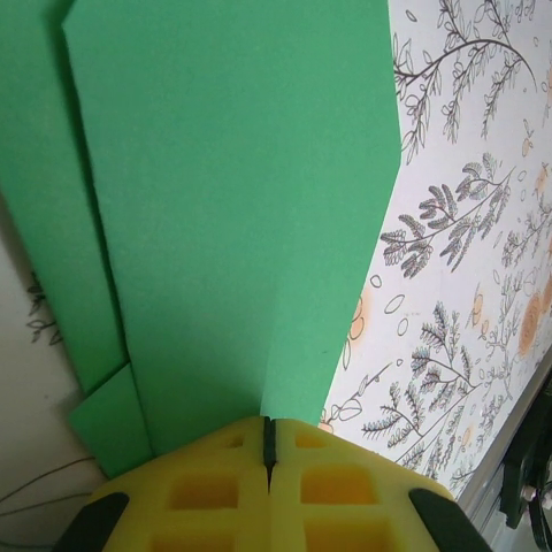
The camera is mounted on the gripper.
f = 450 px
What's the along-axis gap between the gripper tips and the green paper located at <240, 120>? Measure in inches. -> 0.2 inches
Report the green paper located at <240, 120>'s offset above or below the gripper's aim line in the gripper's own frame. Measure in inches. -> up: 2.5 inches
